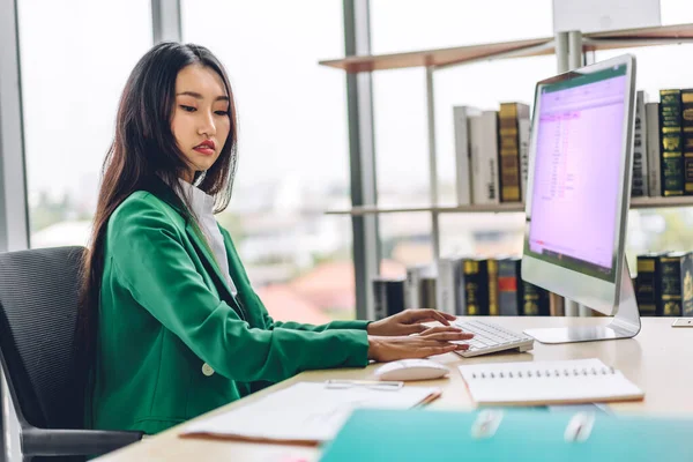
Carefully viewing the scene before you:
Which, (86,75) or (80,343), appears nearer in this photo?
(80,343)

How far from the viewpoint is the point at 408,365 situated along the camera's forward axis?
4.31 ft

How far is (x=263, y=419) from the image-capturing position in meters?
1.08

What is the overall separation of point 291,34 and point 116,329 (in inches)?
75.2

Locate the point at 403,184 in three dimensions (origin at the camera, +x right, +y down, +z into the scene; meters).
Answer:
(0.20, -0.16, 3.05)

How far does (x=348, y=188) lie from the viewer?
3.07 metres

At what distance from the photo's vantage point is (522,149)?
8.38 ft

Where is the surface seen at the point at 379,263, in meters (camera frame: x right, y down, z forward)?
(0.11, 0.11, 3.08)

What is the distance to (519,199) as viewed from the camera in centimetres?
257

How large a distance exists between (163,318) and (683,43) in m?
1.73

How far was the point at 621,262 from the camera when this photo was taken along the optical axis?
55.2 inches

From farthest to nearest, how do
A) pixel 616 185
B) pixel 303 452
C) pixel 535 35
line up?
pixel 535 35
pixel 616 185
pixel 303 452

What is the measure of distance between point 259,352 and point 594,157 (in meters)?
0.65

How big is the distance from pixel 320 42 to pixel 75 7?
848 mm

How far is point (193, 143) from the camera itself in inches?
68.4

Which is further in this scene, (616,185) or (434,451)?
(616,185)

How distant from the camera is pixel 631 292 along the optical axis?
64.0 inches

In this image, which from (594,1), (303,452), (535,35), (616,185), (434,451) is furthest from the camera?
(535,35)

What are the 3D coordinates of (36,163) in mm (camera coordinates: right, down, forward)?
(-979, -213, 2791)

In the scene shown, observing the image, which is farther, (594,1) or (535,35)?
(535,35)

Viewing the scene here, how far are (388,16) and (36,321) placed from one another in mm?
1892

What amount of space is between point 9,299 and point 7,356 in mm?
96

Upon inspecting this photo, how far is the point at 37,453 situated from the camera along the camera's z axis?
1.42 m
